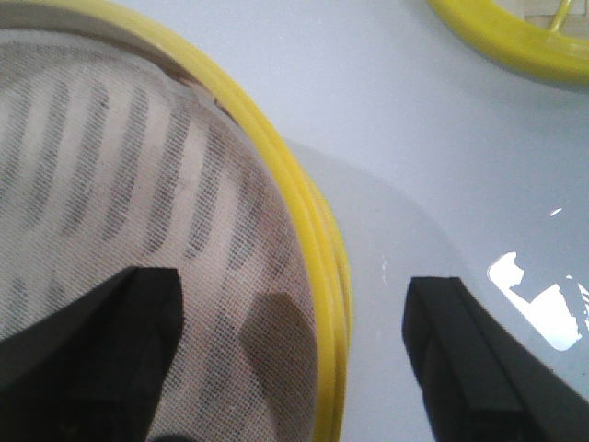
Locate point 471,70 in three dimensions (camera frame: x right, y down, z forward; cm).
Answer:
(9.5, -7.0, 24.4)

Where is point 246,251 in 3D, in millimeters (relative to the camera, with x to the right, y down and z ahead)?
(-20, 20, 179)

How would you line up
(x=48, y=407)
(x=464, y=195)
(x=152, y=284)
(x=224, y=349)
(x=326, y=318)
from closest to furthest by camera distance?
(x=48, y=407), (x=152, y=284), (x=326, y=318), (x=224, y=349), (x=464, y=195)

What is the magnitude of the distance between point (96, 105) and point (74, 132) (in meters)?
0.015

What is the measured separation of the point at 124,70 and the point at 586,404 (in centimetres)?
18.5

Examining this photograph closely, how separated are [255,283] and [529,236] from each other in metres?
0.148

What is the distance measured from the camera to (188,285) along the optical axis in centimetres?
18.1

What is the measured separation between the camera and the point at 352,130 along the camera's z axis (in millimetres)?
248

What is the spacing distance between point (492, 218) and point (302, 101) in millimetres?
119

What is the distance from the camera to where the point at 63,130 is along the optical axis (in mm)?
194

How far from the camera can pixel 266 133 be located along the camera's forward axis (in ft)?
0.537

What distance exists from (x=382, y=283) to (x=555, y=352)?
9.0 centimetres

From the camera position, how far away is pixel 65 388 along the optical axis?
7.5 cm

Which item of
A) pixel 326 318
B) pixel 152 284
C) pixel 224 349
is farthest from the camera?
pixel 224 349

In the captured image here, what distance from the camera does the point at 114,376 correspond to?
77 mm

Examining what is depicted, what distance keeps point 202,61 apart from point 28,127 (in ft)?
0.295

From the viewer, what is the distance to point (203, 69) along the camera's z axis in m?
0.162

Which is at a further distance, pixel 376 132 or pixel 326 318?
pixel 376 132

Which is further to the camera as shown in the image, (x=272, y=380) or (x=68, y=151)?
(x=68, y=151)

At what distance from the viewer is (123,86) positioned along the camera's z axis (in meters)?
0.188

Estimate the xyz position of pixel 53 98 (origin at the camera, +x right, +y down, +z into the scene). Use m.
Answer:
(-0.103, -0.043, 0.194)

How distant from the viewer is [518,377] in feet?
0.250

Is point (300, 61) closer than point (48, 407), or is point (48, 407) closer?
point (48, 407)
